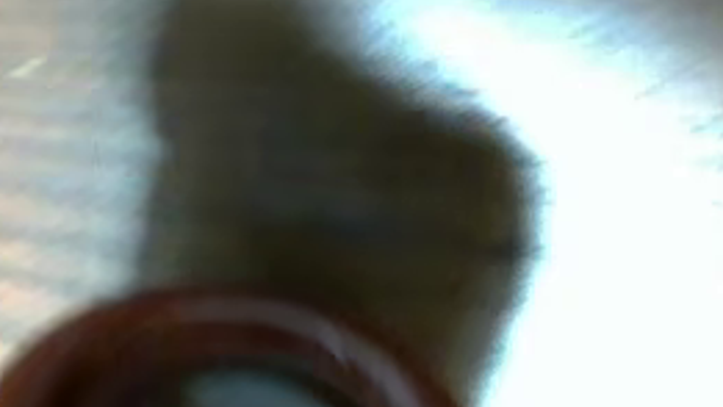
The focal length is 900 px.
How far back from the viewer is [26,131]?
0.13 meters

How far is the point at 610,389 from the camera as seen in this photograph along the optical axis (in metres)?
0.13

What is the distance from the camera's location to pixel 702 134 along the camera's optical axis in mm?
110

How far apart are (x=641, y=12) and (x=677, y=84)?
0.01m

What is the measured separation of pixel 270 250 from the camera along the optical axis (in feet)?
0.43

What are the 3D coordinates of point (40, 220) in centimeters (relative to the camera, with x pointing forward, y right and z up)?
(14.0, -5.0, -0.2)

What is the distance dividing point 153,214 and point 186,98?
0.068 ft

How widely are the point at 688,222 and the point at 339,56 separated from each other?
4.9cm

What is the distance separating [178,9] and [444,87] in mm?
37

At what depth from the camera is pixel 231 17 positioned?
116 millimetres

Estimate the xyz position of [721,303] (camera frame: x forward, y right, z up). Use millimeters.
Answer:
(120, 47, -13)

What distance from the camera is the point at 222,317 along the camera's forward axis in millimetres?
115

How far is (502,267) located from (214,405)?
1.70 inches

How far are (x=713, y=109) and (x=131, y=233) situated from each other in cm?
8.4

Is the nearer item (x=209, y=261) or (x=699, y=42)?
(x=699, y=42)

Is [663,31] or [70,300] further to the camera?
[70,300]

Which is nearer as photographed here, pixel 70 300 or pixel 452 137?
pixel 452 137

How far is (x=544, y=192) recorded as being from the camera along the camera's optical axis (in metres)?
0.12

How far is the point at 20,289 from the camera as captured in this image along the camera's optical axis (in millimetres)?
148

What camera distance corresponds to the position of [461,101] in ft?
0.38

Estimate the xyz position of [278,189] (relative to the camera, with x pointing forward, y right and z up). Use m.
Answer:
(0.127, -0.012, 0.002)
